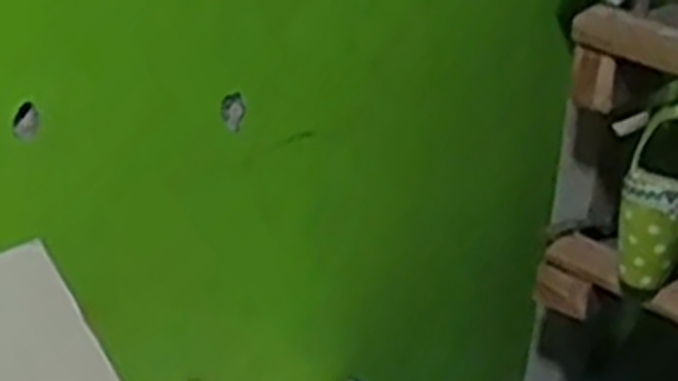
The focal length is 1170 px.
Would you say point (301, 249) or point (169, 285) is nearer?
point (169, 285)

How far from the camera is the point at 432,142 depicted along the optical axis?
967mm

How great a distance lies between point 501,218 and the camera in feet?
3.511

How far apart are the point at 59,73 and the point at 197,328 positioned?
0.215 m

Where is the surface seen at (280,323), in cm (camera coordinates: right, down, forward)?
(-4.3, 9.7, 85.8)

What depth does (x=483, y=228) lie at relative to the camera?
1.053 meters

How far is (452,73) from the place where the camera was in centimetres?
95.4

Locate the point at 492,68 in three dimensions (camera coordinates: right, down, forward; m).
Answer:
(0.130, -0.104, 0.981)

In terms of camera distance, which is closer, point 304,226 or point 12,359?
point 12,359

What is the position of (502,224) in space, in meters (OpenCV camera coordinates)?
(0.151, 0.032, 1.074)

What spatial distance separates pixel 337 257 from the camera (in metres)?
0.908

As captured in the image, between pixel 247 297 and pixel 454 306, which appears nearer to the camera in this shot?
pixel 247 297

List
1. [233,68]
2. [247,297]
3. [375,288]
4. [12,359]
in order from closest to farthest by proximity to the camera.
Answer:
[12,359]
[233,68]
[247,297]
[375,288]

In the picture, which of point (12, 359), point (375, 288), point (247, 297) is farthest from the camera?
point (375, 288)

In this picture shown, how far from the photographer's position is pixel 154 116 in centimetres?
72.3

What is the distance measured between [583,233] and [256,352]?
33.4cm

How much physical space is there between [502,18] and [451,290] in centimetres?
24.8

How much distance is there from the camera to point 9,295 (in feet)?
2.088

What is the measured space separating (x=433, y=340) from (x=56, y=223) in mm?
436

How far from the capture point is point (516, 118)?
3.356ft

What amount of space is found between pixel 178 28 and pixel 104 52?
0.050m

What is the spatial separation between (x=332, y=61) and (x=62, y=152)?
22.0 centimetres

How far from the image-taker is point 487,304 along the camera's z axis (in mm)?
1092
